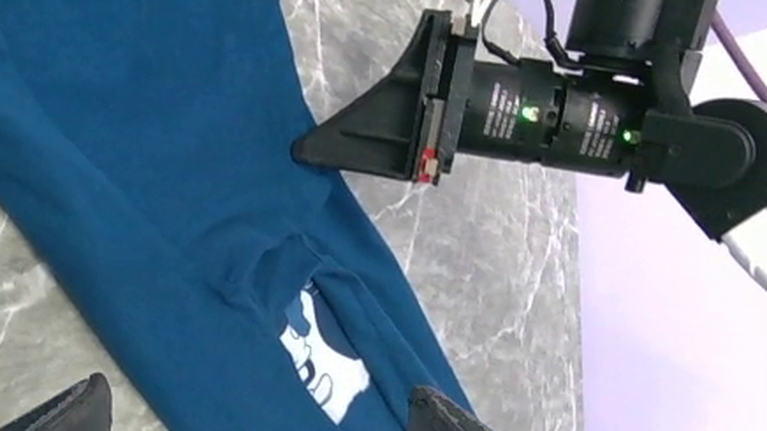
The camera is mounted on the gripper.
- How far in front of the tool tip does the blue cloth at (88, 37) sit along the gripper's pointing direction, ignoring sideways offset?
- Something like 23.7 cm.
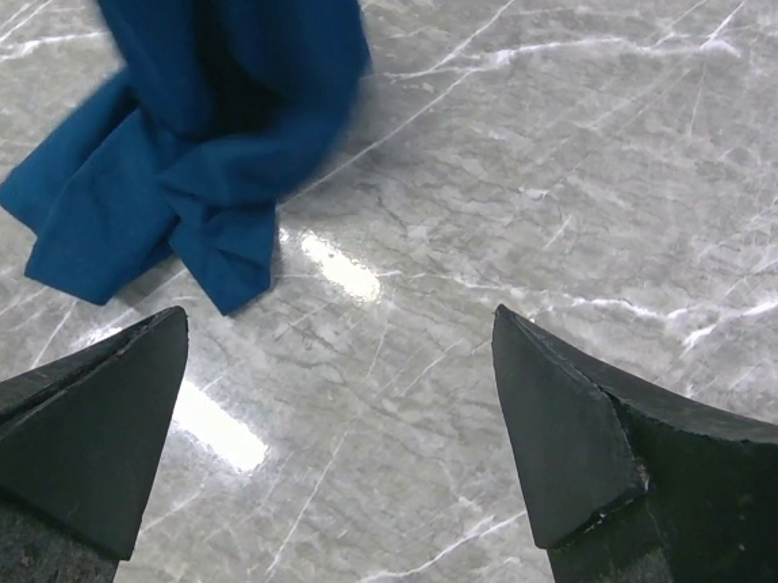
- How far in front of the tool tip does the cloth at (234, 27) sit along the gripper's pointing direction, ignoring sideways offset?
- Something like 19.1 cm.
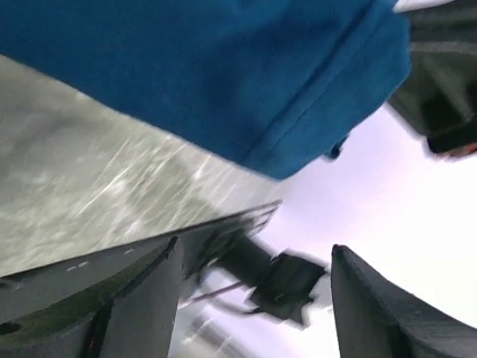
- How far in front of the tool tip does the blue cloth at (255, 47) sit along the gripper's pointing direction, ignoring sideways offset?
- Something like 3.6 cm.
